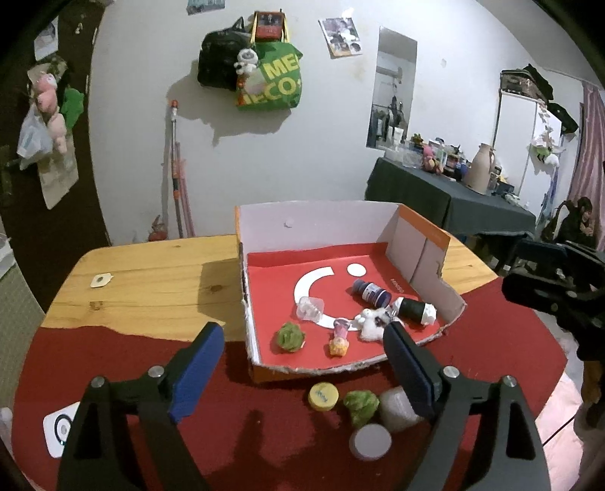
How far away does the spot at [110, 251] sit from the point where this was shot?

roughly 0.392 m

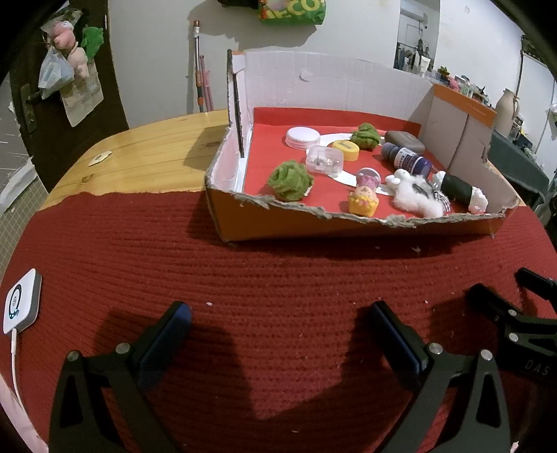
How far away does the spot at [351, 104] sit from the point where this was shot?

roughly 0.238 m

